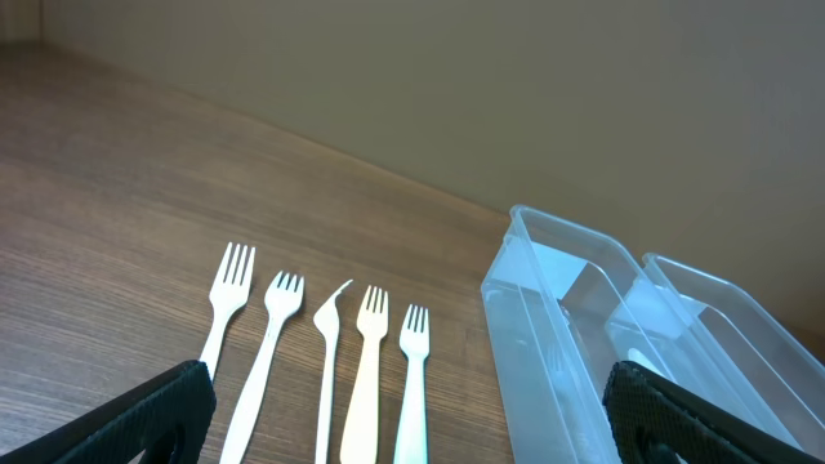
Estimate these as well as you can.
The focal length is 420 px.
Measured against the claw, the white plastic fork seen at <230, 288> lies left.
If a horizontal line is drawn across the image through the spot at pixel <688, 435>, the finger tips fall above it.
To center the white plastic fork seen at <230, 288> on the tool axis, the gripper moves 0.142 m left and 0.108 m down.
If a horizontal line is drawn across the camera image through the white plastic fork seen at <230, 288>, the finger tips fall below it.
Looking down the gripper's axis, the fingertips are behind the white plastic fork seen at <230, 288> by 0.200 m.
